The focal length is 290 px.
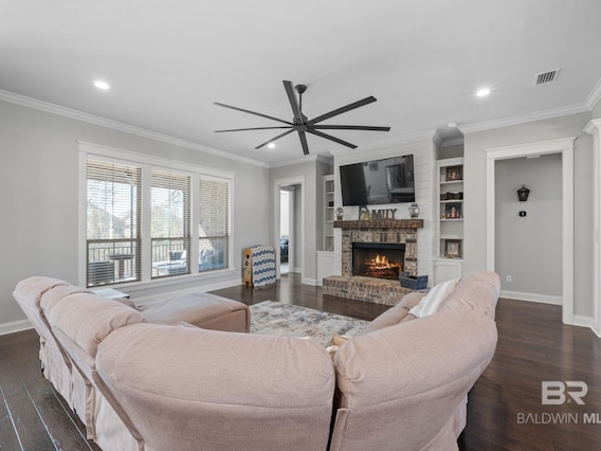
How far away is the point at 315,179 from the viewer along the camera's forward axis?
629 cm

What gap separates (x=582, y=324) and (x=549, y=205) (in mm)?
1904

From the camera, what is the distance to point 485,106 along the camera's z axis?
3647mm

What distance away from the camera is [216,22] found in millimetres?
2234

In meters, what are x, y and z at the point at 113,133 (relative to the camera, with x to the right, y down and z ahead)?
(-2.81, -1.38, 4.44)

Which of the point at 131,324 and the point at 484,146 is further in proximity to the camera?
the point at 484,146

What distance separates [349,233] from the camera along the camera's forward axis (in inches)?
222

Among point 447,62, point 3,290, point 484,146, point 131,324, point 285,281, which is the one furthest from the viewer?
point 285,281

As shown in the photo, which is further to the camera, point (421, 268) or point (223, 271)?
point (223, 271)

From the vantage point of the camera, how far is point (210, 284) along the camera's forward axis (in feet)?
18.9

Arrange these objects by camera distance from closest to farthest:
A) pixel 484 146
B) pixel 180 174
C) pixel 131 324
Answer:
pixel 131 324
pixel 484 146
pixel 180 174

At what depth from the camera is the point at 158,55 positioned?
2.67 metres

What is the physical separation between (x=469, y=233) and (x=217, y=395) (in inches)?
181

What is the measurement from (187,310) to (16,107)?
3.41 m

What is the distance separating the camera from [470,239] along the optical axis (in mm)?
4343

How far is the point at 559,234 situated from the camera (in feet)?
14.6

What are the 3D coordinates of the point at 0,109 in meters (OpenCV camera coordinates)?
(-3.50, -1.35, 3.48)

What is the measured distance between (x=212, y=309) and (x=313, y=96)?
2.59 m

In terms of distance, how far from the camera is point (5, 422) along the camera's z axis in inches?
75.2

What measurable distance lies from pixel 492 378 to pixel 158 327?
2663 millimetres

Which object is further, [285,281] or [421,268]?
[285,281]

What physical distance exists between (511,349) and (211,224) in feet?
16.7

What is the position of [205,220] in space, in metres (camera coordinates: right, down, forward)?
(-1.85, -0.09, 5.72)
